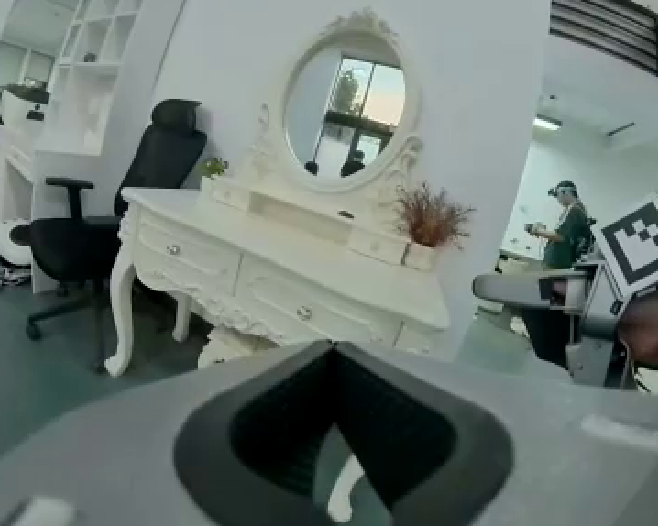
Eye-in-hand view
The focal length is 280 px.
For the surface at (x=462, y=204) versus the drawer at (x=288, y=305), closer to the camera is the drawer at (x=288, y=305).
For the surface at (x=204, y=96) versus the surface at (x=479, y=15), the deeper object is the surface at (x=204, y=96).
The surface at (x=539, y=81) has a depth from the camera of 67.0 cm.
